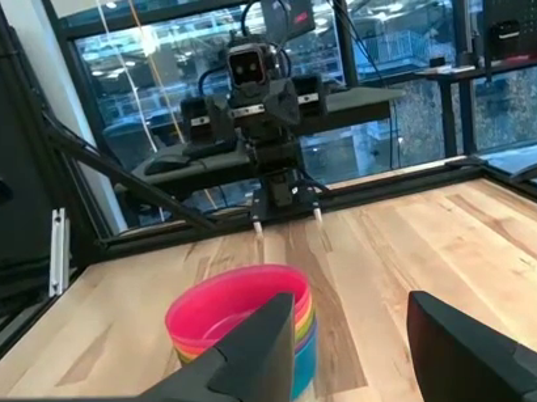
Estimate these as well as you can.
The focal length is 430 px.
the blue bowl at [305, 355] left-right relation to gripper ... Left
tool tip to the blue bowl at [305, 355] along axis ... 18.6 centimeters
